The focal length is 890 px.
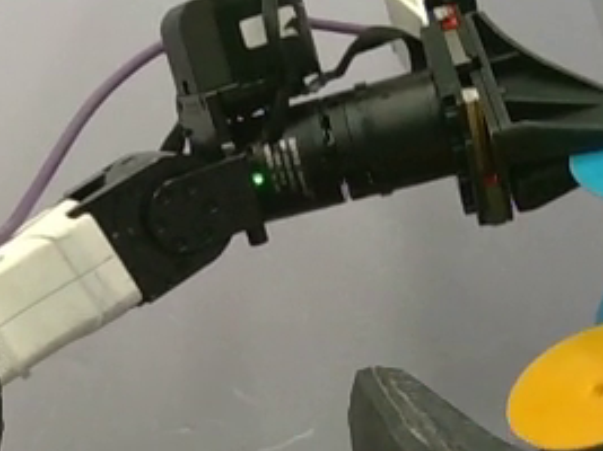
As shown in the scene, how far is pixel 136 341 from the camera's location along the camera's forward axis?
2.491 ft

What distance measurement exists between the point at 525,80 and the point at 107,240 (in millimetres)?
218

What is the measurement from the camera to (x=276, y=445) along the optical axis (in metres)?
0.82

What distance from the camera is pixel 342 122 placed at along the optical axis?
1.450ft

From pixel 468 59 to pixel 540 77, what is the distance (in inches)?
1.50

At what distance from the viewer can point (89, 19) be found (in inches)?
28.30

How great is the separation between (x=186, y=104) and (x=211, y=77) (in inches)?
0.83

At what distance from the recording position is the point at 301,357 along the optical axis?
823 mm

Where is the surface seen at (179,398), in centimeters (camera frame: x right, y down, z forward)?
(-10.9, 15.4, 77.9)

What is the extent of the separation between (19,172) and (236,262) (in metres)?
0.20

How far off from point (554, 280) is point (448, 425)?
2.806 feet

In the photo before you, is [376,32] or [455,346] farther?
[455,346]

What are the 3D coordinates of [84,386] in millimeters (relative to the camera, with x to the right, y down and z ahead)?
(-187, 139, 744)

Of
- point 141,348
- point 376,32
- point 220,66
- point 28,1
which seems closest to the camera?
point 220,66

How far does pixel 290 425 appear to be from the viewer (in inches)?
32.46

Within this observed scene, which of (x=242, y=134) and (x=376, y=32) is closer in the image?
(x=242, y=134)

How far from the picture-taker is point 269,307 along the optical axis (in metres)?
0.81

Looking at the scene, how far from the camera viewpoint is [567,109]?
429 mm

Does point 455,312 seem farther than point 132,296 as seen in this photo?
Yes

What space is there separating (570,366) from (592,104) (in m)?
0.12

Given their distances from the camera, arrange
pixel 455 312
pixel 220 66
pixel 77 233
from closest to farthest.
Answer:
pixel 77 233
pixel 220 66
pixel 455 312

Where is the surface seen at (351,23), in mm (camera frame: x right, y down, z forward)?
(39, -166, 754)

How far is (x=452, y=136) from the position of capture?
42.9cm
